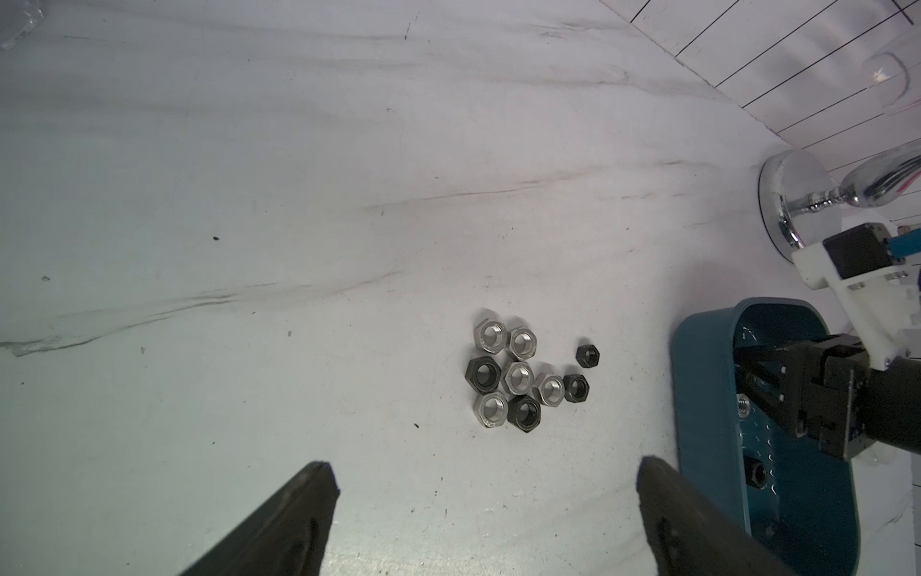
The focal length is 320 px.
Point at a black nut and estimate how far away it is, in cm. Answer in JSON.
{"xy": [523, 404], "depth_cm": 24.7}
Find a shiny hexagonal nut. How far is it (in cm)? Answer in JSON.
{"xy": [573, 380], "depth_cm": 27.0}
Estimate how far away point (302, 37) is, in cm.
23.2
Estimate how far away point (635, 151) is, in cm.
34.7
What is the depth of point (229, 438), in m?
0.187
